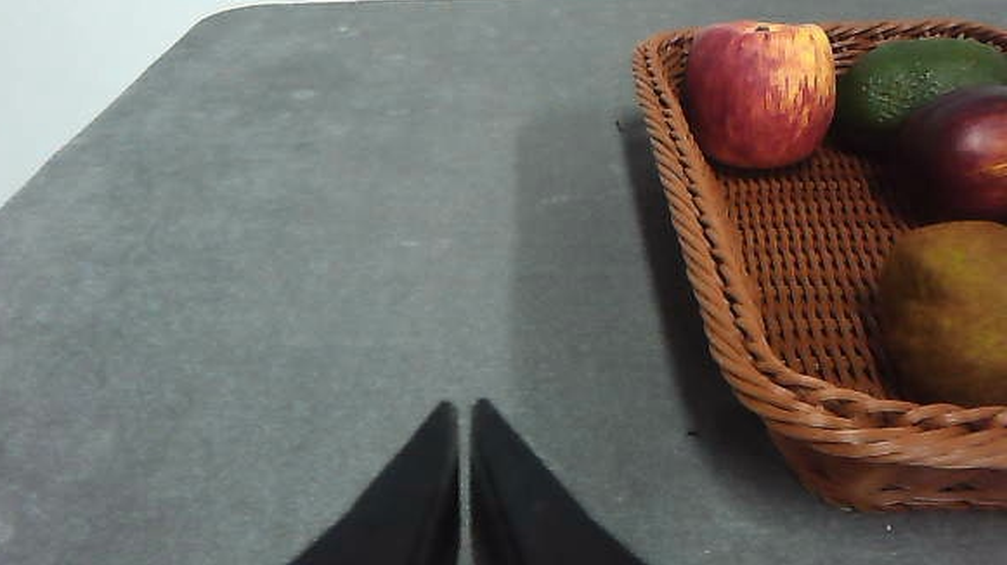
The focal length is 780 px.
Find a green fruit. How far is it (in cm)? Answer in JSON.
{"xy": [900, 77], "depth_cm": 36.9}
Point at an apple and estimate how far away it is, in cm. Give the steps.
Location: (758, 87)
Edge pixels: (759, 21), (759, 167)
Size in pixels = 167 - 21 = 146 px
True size: about 6.8 cm
Distance = focal length * true size / size in pixels = 780 * 6.8 / 146 = 36.3 cm
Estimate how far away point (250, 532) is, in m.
0.24
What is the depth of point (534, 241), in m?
0.37
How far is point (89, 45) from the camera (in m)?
0.74
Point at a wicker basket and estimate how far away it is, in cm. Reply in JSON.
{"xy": [786, 246], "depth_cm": 34.0}
